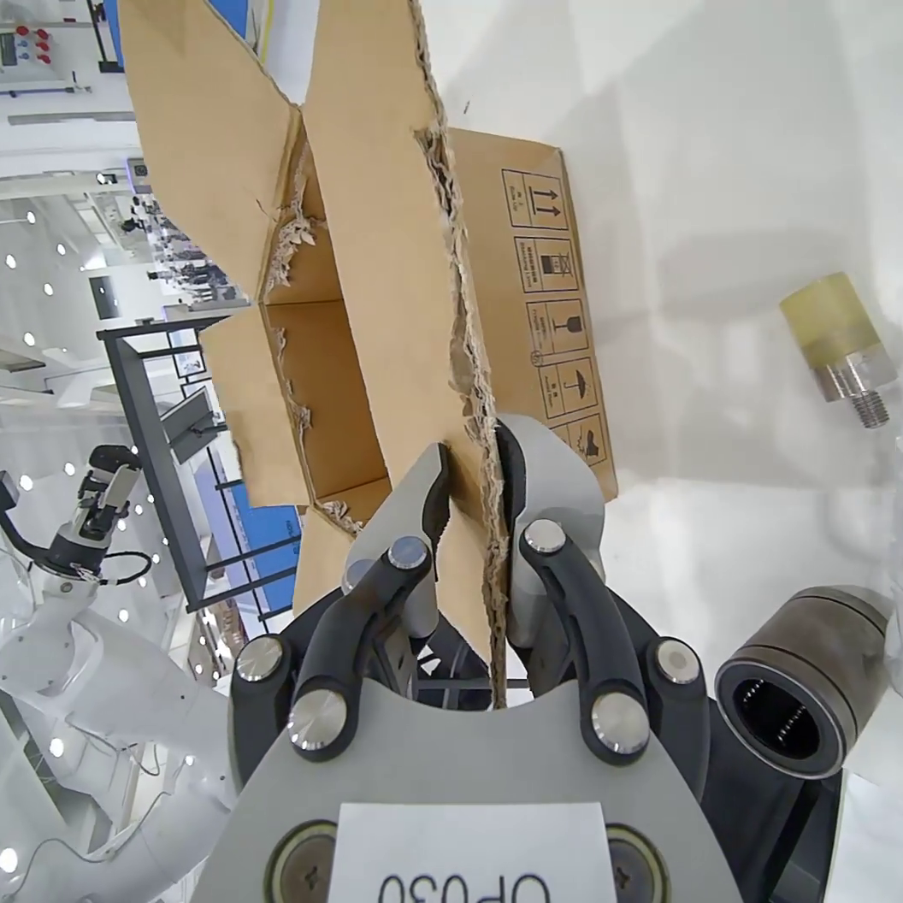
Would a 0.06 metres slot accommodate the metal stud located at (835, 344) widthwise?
yes
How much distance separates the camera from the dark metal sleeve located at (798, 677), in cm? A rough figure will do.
The depth is 15 centimetres.
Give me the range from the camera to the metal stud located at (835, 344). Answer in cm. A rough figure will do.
The depth is 15 centimetres.
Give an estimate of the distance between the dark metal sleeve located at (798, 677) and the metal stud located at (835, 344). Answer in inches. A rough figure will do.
Straight line: 5 inches.
